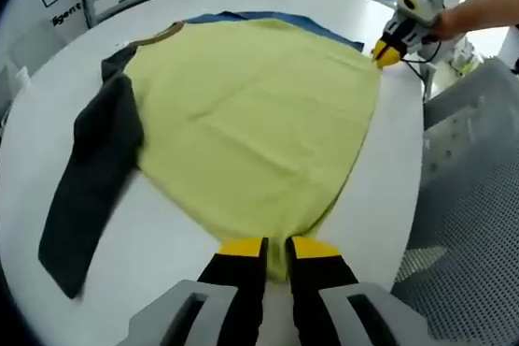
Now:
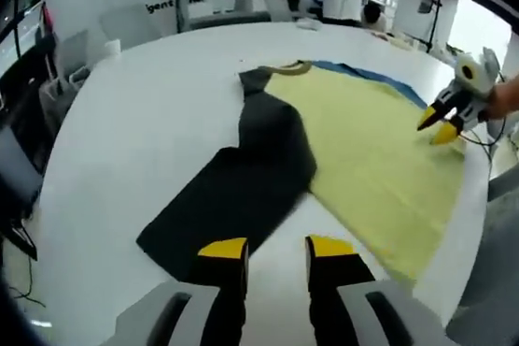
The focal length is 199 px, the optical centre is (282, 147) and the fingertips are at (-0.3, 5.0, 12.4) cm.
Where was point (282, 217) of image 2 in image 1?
[111, 206]
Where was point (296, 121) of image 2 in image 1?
[125, 92]
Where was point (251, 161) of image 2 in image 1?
[94, 149]
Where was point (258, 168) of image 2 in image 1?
[96, 157]
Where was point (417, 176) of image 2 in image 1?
[293, 113]
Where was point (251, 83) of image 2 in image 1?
[112, 66]
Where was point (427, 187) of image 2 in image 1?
[309, 125]
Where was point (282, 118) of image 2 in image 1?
[110, 94]
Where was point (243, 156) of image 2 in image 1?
[89, 147]
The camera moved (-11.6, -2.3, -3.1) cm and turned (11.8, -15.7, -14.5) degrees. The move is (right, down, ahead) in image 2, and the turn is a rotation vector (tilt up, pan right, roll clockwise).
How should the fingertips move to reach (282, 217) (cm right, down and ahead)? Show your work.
Same point in image 1: (111, 206)
Lens distortion: too large to triangulate
Depth by eye ~ 17.3 cm
Right of the camera ~ 0.0 cm
Down from the camera ~ 6.3 cm
From the fingertips = (right, down, depth) - fingertips = (0.0, 6.3, 17.3) - (-0.3, 5.0, 12.4) = (0.3, 1.3, 4.9) cm
Between the fingers? no
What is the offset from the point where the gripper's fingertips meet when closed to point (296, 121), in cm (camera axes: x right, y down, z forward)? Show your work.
Same point in image 1: (125, 92)
Lens distortion: too large to triangulate
Depth by eye ~ 22.8 cm
Right of the camera = (x - centre x) * depth / focal length = (296 - 282) * 22.8 / 199 = 1.6 cm
Down from the camera = (y - centre y) * depth / focal length = (121 - 147) * 22.8 / 199 = -3.0 cm
From the fingertips = (right, down, depth) - fingertips = (1.6, -3.0, 22.8) - (-0.3, 5.0, 12.4) = (1.9, -8.0, 10.4) cm
Between the fingers? no
